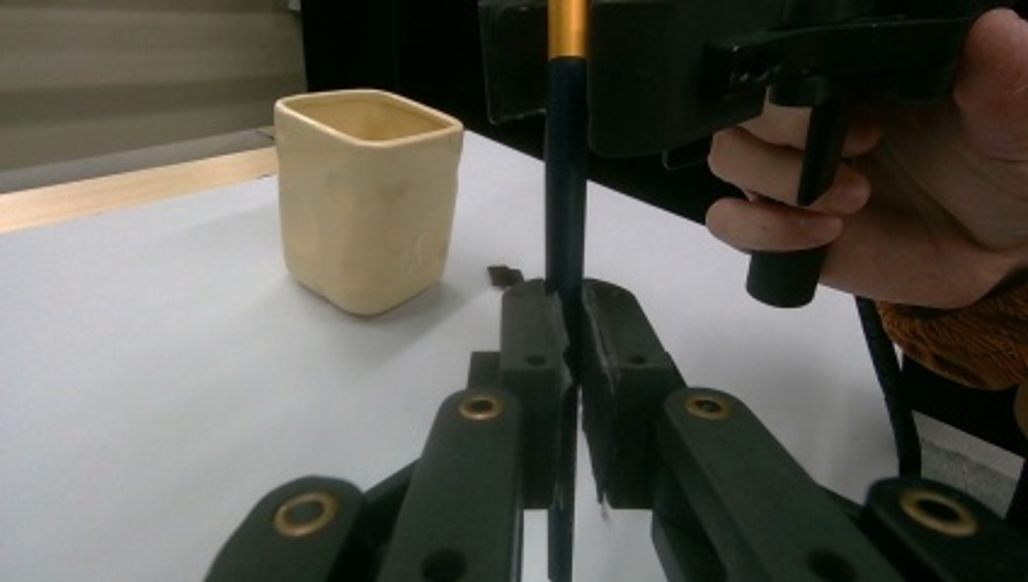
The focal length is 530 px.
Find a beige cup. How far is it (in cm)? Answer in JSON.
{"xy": [369, 146], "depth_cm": 25.4}
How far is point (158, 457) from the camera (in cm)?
21.7
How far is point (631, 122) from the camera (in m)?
0.098
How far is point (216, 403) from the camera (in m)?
0.245
